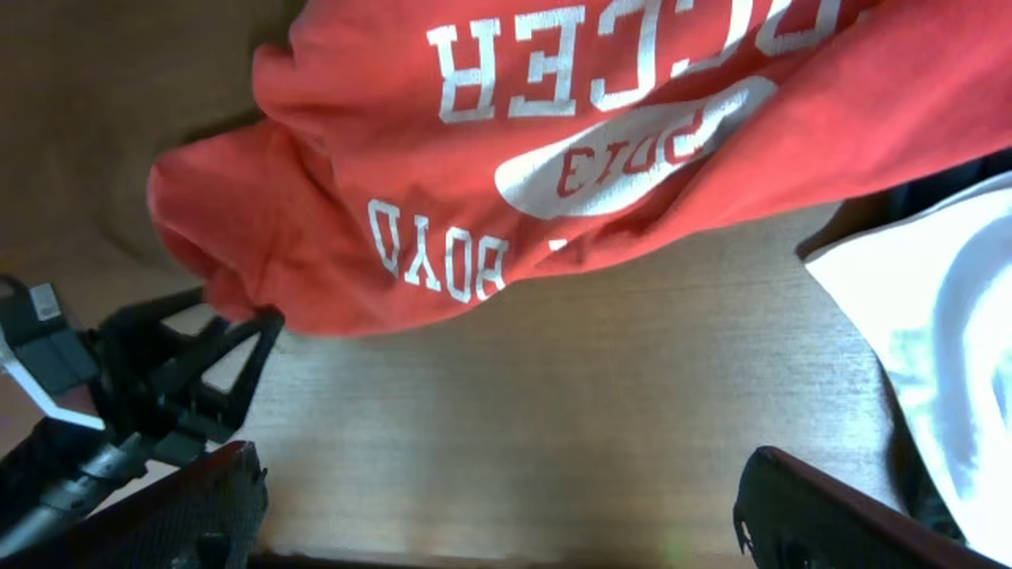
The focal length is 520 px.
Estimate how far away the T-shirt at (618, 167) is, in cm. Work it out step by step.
Physical span ≈ 43.5 cm
Edges: (154, 167), (943, 167)
Span in the image = 943 − 154 = 789 px
Depth = focal length × physical span ÷ span in the image = 520 × 43.5 ÷ 789 = 28.7 cm
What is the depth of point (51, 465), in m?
0.28
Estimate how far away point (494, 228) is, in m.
0.30
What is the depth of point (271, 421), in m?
0.42
